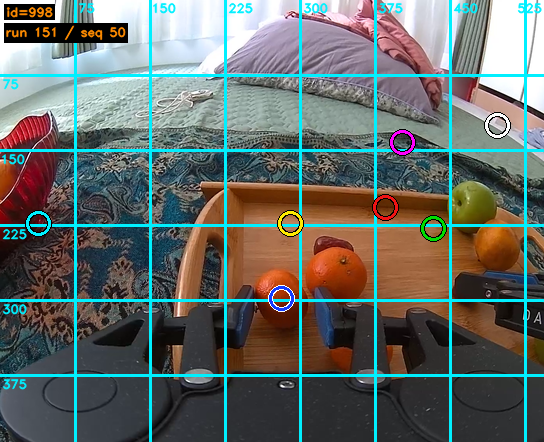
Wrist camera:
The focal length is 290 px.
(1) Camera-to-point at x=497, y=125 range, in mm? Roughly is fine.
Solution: 923
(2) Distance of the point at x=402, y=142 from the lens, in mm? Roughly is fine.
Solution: 500
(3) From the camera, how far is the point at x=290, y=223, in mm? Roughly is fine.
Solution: 261
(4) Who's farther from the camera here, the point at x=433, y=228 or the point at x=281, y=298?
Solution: point at x=433, y=228
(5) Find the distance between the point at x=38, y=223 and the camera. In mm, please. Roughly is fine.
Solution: 244
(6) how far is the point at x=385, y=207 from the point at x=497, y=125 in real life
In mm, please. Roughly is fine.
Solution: 1124
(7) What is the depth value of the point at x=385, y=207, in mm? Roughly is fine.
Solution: 294
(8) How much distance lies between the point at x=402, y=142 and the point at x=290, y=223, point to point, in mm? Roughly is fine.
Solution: 364
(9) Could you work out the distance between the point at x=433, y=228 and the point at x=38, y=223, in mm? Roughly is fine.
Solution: 425
